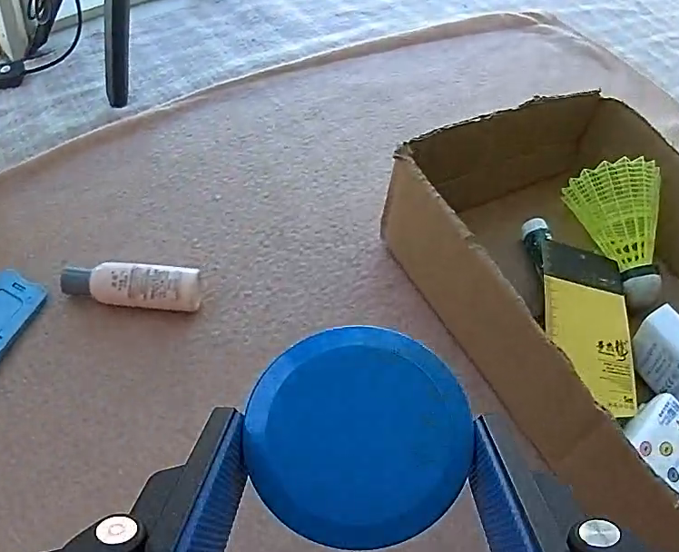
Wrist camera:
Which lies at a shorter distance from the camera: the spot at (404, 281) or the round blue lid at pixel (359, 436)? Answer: The round blue lid at pixel (359, 436)
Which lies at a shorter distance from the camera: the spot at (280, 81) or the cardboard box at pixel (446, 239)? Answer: The cardboard box at pixel (446, 239)
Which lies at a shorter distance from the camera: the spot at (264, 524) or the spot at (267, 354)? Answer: The spot at (264, 524)
